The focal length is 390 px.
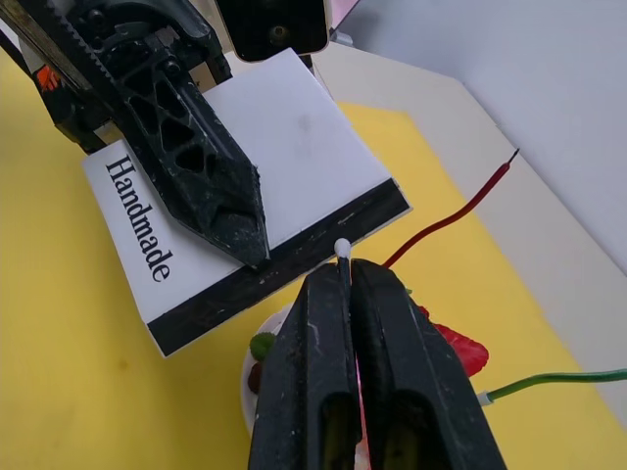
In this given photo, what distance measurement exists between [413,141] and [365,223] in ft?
1.417

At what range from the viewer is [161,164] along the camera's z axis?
4.47 inches

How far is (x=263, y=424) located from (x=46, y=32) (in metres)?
0.118

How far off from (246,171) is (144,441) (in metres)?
0.142

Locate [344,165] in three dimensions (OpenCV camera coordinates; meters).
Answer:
(0.009, -0.021, 0.117)

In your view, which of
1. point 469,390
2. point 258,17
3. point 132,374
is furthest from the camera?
point 132,374

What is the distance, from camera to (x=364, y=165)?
117mm

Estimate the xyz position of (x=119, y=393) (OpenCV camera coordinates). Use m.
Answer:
(-0.093, 0.074, 0.183)

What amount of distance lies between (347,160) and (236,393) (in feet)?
0.482

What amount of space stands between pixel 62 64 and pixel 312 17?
3.71 inches

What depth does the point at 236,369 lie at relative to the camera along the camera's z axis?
212 millimetres

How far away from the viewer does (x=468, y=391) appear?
62mm

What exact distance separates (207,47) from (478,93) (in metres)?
0.799

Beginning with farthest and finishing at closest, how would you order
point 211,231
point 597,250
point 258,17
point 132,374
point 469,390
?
point 597,250 > point 132,374 > point 258,17 > point 211,231 > point 469,390

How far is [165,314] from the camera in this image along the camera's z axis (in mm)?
106

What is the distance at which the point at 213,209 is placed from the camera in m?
0.110

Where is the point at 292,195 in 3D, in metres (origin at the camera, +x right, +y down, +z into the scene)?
(-0.007, -0.012, 0.114)

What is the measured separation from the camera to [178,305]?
0.350 feet

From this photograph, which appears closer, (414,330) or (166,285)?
(414,330)

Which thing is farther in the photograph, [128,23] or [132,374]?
[132,374]

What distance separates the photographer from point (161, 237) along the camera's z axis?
113mm

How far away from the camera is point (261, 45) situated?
0.543 feet

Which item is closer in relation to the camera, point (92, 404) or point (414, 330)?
point (414, 330)
